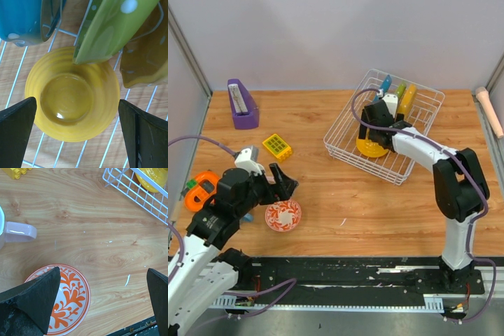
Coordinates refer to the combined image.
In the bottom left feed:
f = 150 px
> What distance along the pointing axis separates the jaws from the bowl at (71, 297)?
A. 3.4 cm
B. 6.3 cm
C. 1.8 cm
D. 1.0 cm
A
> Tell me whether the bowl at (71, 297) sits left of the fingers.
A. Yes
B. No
A
